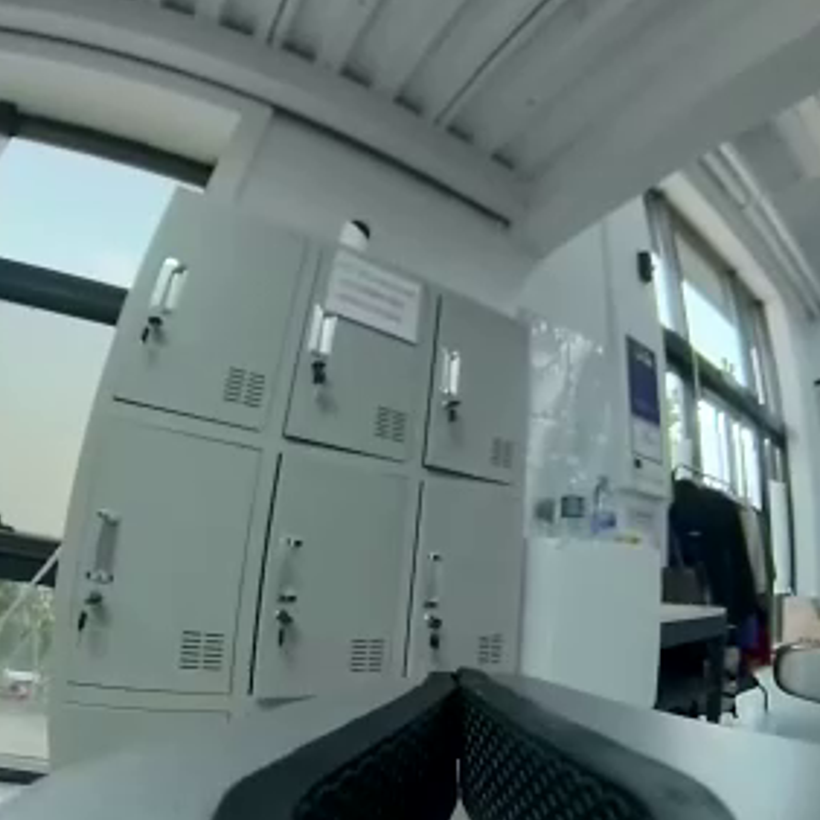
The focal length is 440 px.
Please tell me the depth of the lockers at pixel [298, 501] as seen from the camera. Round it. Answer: 75 cm
